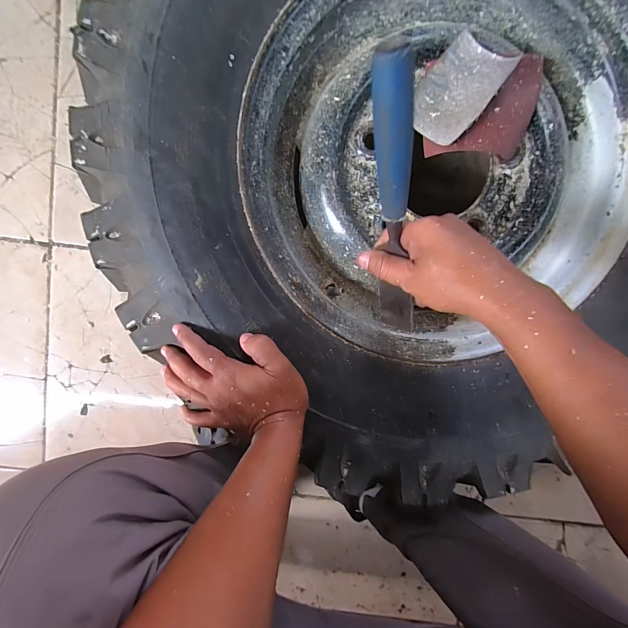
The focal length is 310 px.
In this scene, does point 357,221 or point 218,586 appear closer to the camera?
point 218,586

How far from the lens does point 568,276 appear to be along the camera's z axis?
0.373 meters

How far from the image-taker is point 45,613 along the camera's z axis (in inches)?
5.38

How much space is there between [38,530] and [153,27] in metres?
0.391

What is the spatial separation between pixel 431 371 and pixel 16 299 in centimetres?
66.1

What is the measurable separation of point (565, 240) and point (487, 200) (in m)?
0.117

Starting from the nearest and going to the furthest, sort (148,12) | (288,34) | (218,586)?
(218,586)
(148,12)
(288,34)

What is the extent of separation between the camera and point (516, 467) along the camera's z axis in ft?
1.195

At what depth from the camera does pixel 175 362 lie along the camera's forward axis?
329 mm

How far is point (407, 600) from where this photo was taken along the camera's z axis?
61.0 centimetres

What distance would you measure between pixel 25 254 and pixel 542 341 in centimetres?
70.6

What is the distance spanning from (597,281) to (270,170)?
39.6cm

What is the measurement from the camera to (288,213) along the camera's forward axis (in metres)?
0.386

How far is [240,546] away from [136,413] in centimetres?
44.7

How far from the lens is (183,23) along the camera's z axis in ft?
0.944

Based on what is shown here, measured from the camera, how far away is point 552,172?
34.9 cm

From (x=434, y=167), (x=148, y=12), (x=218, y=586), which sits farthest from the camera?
(x=434, y=167)

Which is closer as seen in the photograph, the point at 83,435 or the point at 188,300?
the point at 188,300

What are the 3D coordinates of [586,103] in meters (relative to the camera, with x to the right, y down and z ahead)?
(0.321, -0.248, 0.369)

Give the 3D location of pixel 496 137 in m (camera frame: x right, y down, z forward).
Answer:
(0.194, -0.188, 0.334)

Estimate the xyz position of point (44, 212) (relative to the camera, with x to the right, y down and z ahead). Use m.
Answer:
(-0.440, -0.165, 0.511)

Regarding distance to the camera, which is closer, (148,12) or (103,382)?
(148,12)

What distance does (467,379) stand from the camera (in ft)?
1.168
